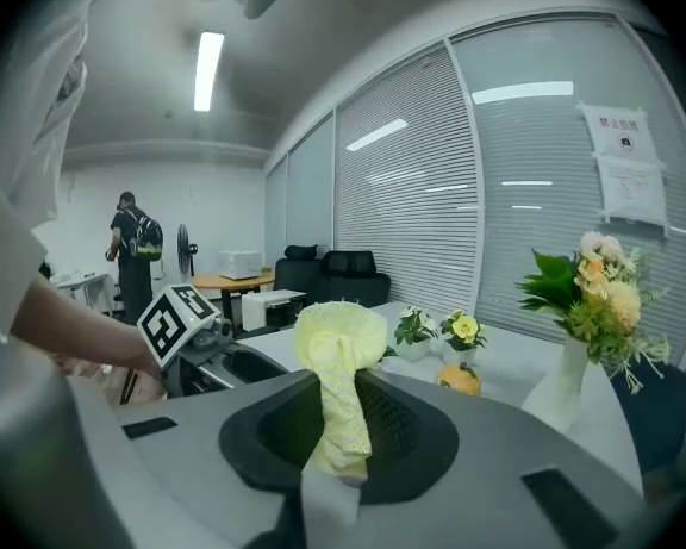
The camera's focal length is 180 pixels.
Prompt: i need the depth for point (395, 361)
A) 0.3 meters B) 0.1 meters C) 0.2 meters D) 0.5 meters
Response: D

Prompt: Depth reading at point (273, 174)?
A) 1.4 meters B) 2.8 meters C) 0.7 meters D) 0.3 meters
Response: B

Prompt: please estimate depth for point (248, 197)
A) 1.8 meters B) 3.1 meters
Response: B

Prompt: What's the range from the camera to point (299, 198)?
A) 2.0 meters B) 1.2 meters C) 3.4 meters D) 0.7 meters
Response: A

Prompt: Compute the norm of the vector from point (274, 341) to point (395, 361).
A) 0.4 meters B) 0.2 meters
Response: A

